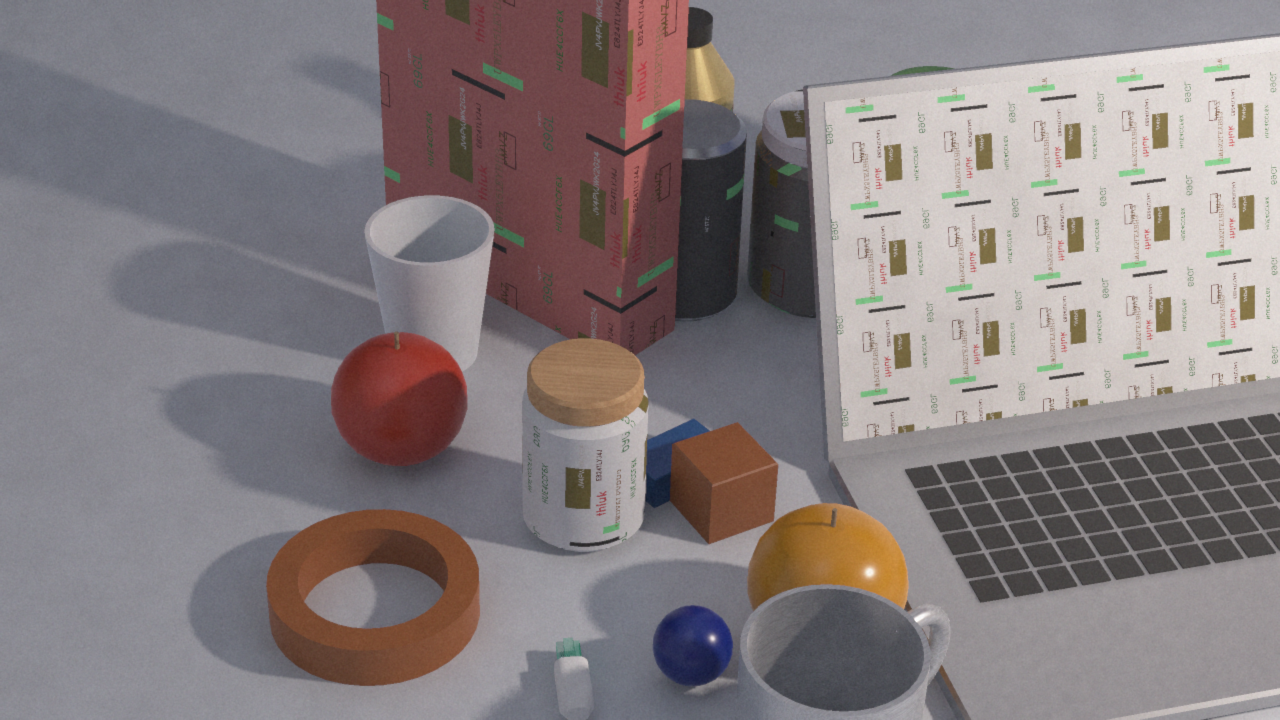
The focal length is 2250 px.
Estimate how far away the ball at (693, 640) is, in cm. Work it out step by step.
Real span ≈ 3.9 cm
Endpoints: (693, 605), (693, 686)
Span in pixels = 686 - 605 = 81 px
Depth = focal length × real span / span in pixels = 2250 × 3.9 / 81 = 108.3 cm
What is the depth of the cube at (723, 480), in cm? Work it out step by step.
Real span ≈ 5.7 cm
Endpoints: (707, 432), (741, 532)
Span in pixels = √((741 - 707)² + (532 - 432)²) = 106 px
Depth = focal length × real span / span in pixels = 2250 × 5.7 / 106 = 121.0 cm
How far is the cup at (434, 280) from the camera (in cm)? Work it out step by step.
Real span ≈ 6.4 cm
Endpoints: (373, 272), (485, 287)
Span in pixels = √((485 - 373)² + (287 - 272)²) = 113 px
Depth = focal length × real span / span in pixels = 2250 × 6.4 / 113 = 127.4 cm
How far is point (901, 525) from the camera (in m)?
1.203
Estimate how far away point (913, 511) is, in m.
1.213
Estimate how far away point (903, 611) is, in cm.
104.3
